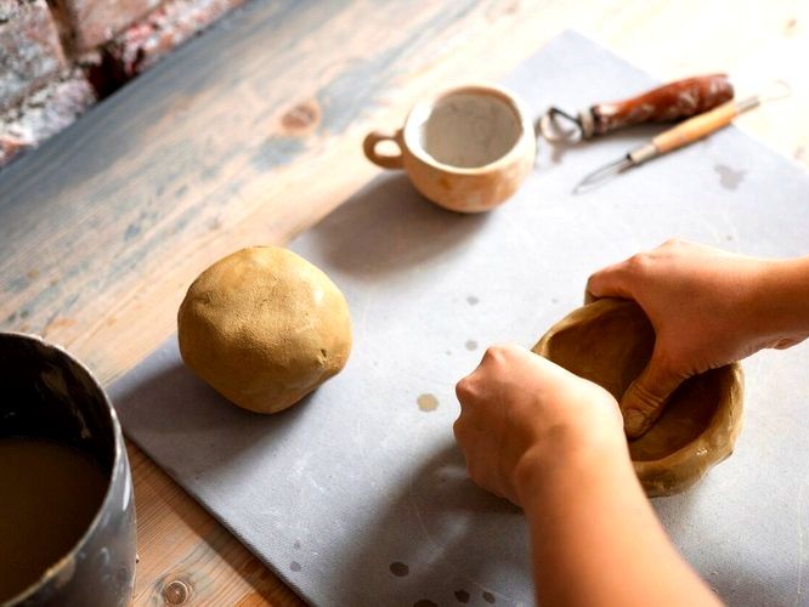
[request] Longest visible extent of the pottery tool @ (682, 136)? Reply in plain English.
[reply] around 162 mm
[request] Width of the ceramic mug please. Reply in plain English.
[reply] I'd estimate 110 mm.
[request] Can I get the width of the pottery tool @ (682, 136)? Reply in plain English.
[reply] Looks like 14 mm.
